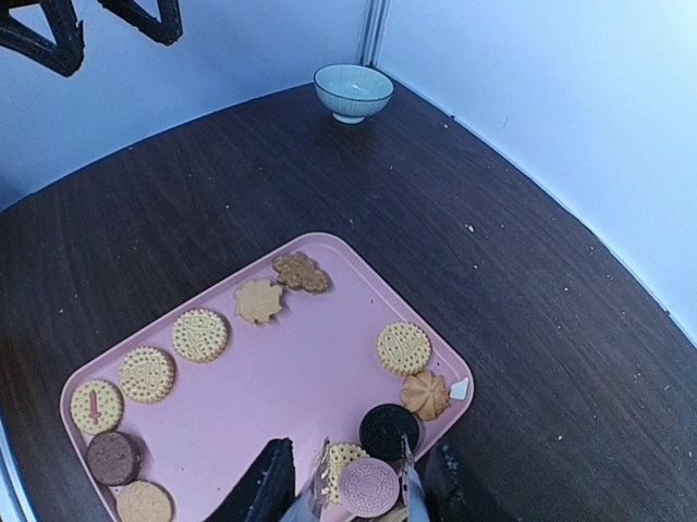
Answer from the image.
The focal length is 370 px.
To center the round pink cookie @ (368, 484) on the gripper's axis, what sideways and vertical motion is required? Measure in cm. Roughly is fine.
Just 1 cm right and 15 cm down.
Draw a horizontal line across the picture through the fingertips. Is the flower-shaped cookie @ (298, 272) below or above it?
The flower-shaped cookie @ (298, 272) appears above the fingertips in the picture.
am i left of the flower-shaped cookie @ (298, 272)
no
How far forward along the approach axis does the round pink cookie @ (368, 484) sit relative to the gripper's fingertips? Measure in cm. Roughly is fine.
Around 8 cm to go.
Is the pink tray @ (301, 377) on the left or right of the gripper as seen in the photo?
Left, as far as I can tell.
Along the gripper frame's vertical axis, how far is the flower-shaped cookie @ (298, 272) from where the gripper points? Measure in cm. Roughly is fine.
The gripper should go 6 cm down.
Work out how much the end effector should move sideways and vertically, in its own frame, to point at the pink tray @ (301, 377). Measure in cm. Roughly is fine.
The gripper should go 4 cm left and 12 cm down.
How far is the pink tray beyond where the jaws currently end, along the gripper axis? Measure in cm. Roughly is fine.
Approx. 16 cm.
